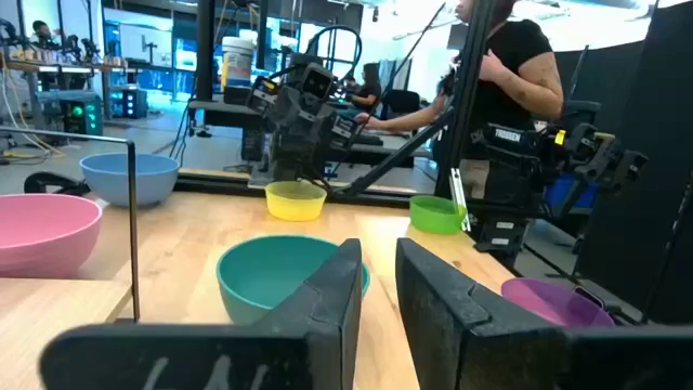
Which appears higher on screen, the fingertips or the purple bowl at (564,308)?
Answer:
the fingertips
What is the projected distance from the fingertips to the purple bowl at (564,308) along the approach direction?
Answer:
26.8 cm
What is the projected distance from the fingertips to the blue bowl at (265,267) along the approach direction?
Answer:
25.4 cm
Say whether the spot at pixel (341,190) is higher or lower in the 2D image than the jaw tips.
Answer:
higher
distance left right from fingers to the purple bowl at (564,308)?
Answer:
26.0 cm to the right
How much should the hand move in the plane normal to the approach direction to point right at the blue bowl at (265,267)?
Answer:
10.7 cm to the left and 15.5 cm down
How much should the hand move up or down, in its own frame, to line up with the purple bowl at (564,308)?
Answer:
22.4 cm down
